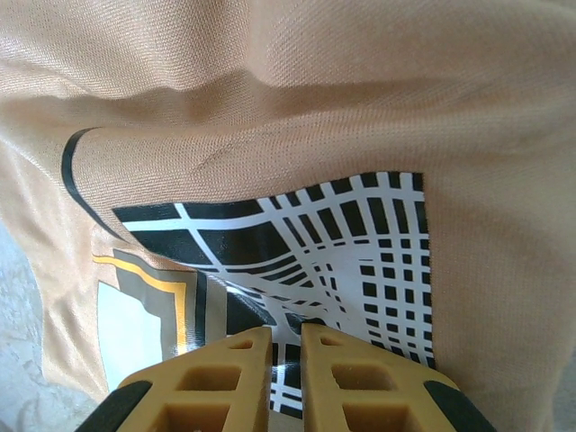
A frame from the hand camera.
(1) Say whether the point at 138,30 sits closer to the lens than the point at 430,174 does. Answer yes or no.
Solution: No.
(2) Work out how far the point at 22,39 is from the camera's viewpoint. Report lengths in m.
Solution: 0.106 meters.
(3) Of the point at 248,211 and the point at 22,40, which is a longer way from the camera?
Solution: The point at 22,40.
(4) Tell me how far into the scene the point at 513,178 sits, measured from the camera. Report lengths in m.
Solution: 0.066 meters.
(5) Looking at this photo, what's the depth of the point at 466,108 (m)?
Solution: 0.065 meters.
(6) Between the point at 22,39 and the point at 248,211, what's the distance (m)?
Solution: 0.092 meters.
